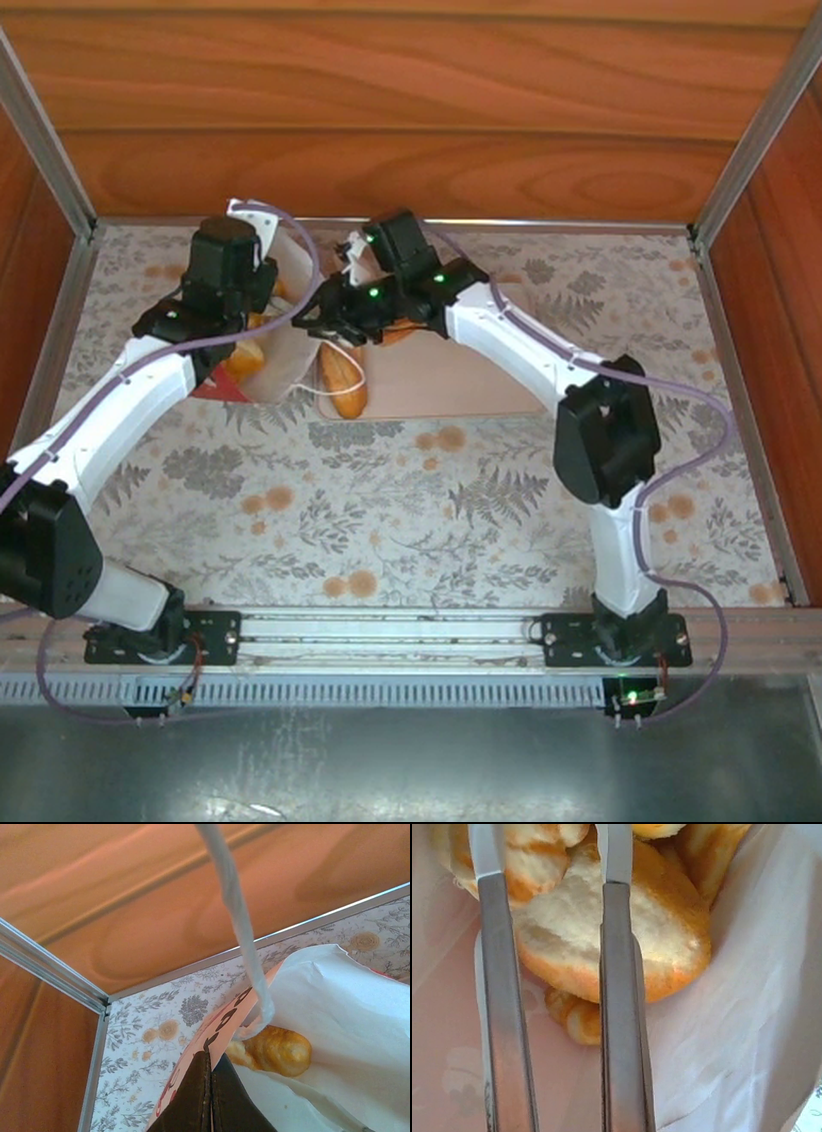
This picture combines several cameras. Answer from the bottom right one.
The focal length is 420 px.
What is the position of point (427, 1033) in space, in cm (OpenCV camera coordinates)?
(-9.8, 2.8, 20.3)

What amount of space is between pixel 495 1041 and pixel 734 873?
17.9 cm

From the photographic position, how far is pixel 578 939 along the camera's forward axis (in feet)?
0.662

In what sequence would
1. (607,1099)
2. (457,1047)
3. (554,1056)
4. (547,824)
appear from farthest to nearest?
(554,1056)
(457,1047)
(547,824)
(607,1099)

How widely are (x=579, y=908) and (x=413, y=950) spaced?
86 millimetres

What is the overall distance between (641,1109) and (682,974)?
13.4 cm

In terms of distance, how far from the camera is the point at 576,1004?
0.832 ft

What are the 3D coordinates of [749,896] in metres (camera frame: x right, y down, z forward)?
(0.063, -0.039, 0.215)

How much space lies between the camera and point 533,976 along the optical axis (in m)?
0.272

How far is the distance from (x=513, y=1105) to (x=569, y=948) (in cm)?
13.5

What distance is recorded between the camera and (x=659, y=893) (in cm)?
19.3

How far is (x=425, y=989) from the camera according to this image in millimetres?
213

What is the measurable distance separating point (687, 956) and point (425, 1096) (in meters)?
0.142

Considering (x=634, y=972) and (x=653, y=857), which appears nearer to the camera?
(x=634, y=972)

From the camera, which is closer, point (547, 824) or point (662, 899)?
point (547, 824)

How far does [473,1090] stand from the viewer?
0.676 feet

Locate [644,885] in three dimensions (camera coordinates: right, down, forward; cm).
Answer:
(1.2, -4.1, 19.2)

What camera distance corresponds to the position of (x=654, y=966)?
0.204 metres

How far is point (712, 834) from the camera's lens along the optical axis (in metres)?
0.222

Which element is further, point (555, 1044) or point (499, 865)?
point (555, 1044)

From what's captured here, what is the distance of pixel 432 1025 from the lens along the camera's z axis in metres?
0.208

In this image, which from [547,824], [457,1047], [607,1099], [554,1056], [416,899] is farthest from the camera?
[554,1056]

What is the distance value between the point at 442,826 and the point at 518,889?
45 mm
